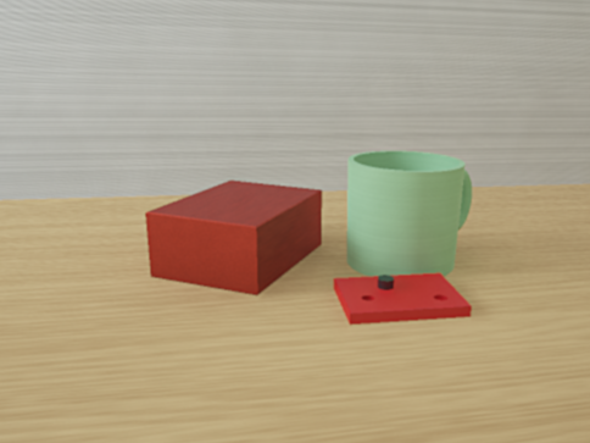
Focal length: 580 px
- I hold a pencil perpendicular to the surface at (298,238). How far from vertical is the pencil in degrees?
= 90
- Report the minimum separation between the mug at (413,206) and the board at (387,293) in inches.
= 0.2
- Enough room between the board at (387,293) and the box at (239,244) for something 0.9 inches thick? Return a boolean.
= True
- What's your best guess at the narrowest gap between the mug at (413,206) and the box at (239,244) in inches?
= 1.2
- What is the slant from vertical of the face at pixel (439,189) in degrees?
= 1
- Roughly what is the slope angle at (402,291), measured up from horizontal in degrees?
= 0
